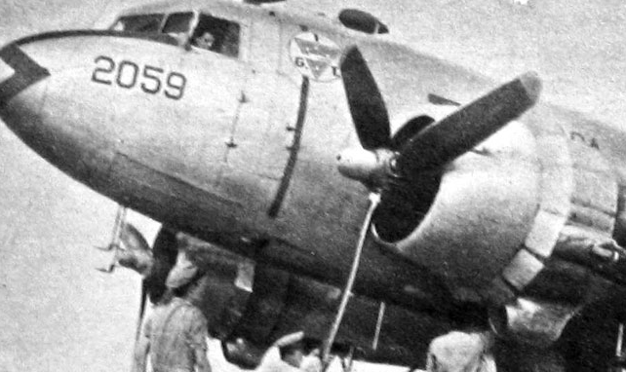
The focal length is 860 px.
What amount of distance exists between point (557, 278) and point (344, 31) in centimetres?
367

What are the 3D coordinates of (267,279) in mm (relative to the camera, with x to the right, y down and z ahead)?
(-544, 1116, 10354)

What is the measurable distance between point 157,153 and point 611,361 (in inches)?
228

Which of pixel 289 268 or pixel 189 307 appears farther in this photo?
pixel 289 268

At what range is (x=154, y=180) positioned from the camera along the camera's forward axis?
860cm

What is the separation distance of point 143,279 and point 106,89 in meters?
3.26

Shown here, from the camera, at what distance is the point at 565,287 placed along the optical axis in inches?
338

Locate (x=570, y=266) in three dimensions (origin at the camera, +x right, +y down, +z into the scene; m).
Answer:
(2.56, 0.80, 8.57)

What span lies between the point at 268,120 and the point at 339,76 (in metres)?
1.06

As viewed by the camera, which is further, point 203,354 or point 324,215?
point 324,215

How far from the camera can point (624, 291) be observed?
930cm

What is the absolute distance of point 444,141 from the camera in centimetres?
827

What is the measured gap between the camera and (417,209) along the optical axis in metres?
9.18

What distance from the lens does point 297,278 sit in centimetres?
1046

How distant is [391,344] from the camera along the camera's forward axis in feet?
36.6

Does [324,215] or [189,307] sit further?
[324,215]

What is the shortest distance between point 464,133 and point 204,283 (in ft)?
11.0

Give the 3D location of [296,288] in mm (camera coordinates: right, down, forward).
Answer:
(-196, 1251, 10503)

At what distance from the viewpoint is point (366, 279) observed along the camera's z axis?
9.24 m

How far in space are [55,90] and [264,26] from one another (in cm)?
238

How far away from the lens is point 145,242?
421 inches
